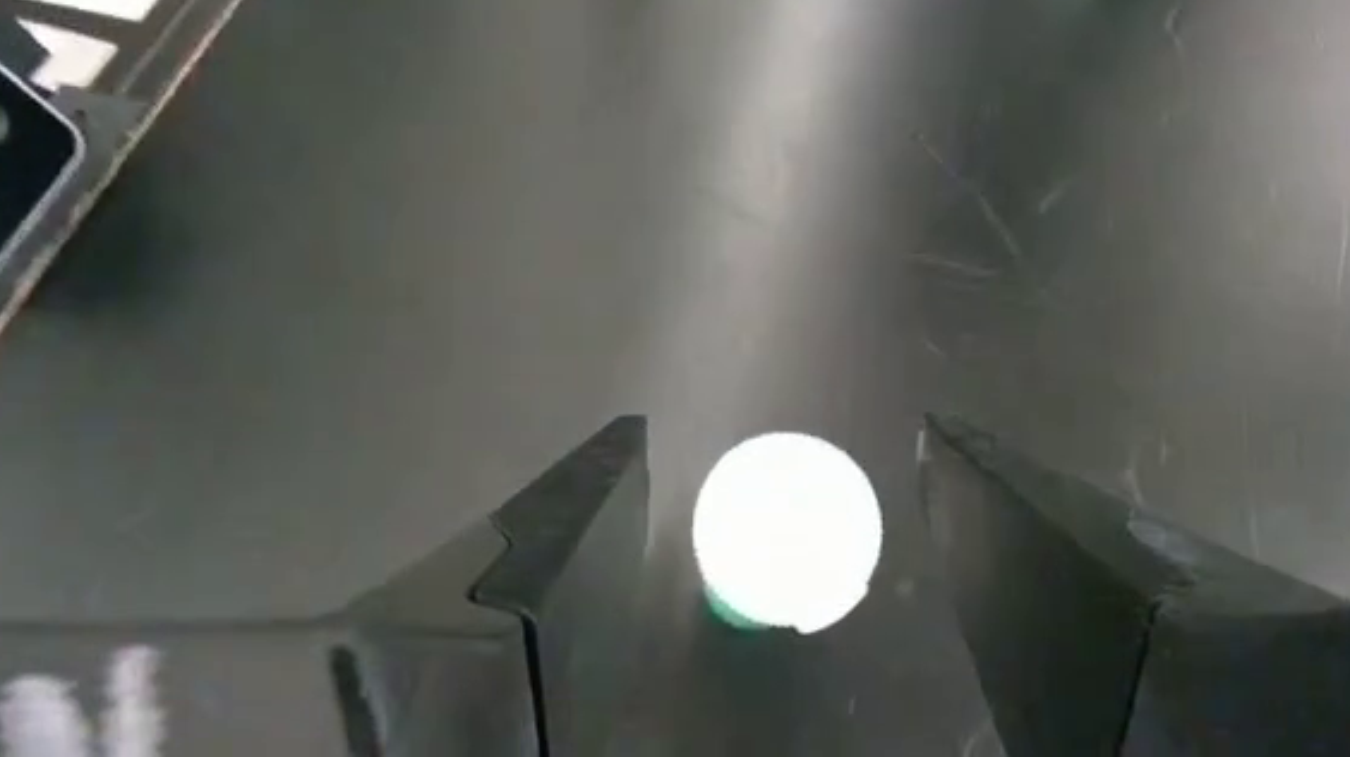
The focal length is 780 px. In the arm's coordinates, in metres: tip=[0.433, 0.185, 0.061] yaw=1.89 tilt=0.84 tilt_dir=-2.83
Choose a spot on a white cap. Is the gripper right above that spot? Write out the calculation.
White cap: pixel (787, 530)
Where the gripper would land: (802, 450)
Gap right in the image: about -0.002 m
Gap up in the image: about -0.011 m
Image right, in the arm's axes = (cos(yaw), sin(yaw)) = (cos(1.89), sin(1.89)) = (-0.314, 0.949)
Image up, in the arm's axes = (-sin(yaw), cos(yaw)) = (-0.949, -0.314)
Move = gap right * image right + gap up * image up = -0.002 * (-0.314, 0.949) + (-0.011) * (-0.949, -0.314) = (0.011, 0.002) m
New position = tip + move = (0.433, 0.185) + (0.011, 0.002) = (0.444, 0.187) m
Length of the move = sqrt(0.011^2 + 0.002^2) = 0.011 m
Lined up (within 0.02 m)? 0.011 < 0.02, so yes
